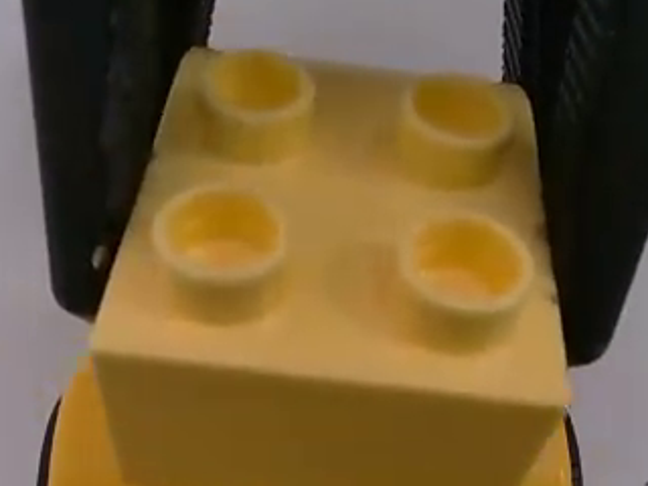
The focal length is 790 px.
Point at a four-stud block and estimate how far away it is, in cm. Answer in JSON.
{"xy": [339, 260], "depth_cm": 5.7}
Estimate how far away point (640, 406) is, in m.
0.129
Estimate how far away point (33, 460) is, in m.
0.118
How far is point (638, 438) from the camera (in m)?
0.125
